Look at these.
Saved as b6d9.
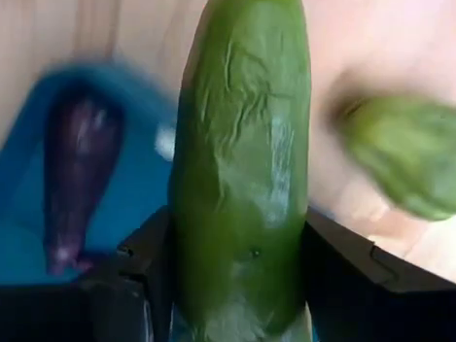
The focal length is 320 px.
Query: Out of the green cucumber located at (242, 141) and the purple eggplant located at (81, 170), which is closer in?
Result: the green cucumber
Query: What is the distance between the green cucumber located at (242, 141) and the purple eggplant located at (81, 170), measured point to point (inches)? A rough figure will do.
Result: 5 inches
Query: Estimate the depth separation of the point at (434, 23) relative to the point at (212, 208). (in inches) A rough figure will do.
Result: 5 inches
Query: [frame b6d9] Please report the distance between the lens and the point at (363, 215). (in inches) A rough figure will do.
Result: 11 inches
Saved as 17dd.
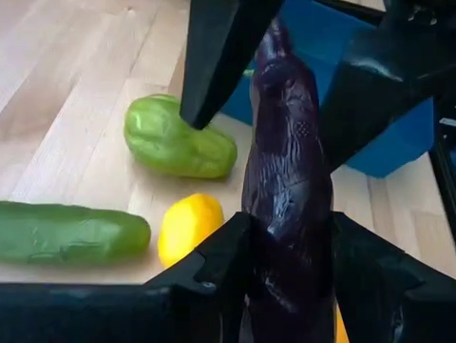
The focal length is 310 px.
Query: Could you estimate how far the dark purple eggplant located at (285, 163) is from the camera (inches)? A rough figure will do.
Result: 4 inches
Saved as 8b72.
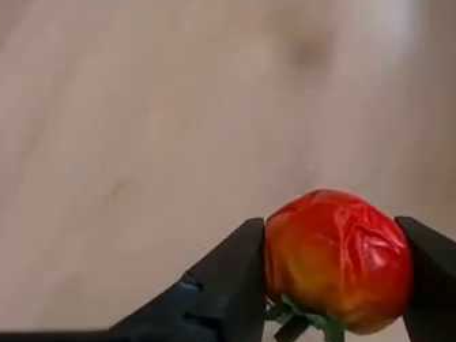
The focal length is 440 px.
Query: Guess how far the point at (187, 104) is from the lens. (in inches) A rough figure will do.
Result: 9 inches
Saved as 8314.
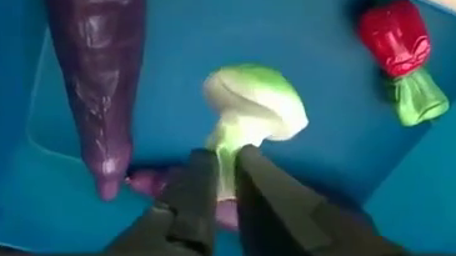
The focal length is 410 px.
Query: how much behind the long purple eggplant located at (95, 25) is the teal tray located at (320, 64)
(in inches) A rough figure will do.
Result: 3 inches
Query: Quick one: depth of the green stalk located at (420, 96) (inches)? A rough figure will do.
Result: 9 inches
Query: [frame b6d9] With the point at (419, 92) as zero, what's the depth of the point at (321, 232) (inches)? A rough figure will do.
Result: -5 inches
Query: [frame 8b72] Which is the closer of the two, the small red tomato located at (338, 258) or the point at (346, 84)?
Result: the small red tomato located at (338, 258)
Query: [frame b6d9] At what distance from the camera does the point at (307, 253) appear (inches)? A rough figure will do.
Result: 4 inches
